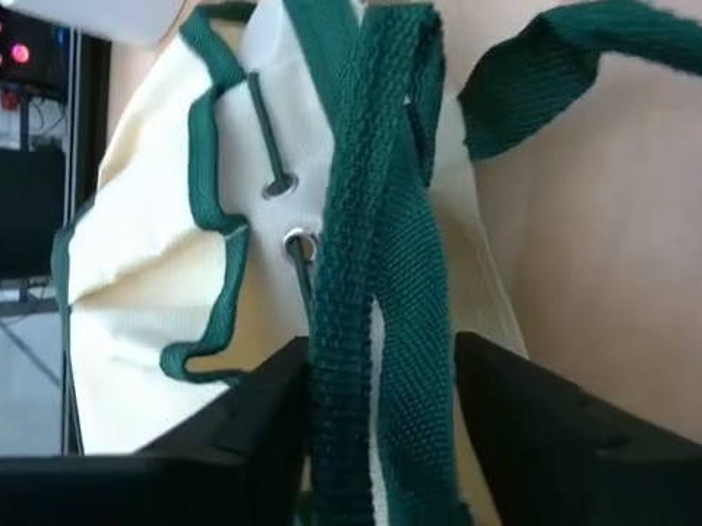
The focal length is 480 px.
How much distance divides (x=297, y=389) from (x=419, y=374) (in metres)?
0.024

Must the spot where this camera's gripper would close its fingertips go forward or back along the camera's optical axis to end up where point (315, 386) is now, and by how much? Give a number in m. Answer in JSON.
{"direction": "back", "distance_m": 0.019}

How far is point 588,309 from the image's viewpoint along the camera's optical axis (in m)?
0.135

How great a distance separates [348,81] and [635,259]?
9.0cm

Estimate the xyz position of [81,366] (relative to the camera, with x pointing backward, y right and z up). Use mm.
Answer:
(-150, -88, -34)

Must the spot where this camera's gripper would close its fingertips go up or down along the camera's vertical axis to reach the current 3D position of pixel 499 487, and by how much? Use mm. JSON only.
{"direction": "down", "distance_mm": 20}

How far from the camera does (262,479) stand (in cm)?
6.2

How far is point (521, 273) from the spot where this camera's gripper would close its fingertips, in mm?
62

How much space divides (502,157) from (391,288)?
7.9cm

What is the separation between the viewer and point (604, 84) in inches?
5.14

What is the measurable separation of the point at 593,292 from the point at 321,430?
90mm

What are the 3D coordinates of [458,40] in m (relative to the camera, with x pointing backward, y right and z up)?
(-0.157, 0.035, 0.073)

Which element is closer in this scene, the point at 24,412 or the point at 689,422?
the point at 689,422

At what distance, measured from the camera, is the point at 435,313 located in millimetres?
93

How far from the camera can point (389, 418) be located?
0.298ft

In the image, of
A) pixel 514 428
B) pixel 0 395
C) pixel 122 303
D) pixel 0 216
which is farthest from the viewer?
pixel 0 395

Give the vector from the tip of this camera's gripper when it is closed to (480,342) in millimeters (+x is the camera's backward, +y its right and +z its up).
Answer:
(10, 20, 4)

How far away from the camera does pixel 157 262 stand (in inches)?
5.62

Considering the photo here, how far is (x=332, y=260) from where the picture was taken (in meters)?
0.092

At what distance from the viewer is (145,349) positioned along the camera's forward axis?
0.138m

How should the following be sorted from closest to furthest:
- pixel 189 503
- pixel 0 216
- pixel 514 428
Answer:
pixel 189 503
pixel 514 428
pixel 0 216

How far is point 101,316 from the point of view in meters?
0.150

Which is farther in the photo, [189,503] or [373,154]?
[373,154]

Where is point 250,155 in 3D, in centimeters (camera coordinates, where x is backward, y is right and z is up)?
(-12.5, -2.7, 2.9)

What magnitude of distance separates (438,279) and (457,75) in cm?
9.3

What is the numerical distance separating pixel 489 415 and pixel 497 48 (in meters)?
0.092

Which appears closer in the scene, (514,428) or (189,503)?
(189,503)
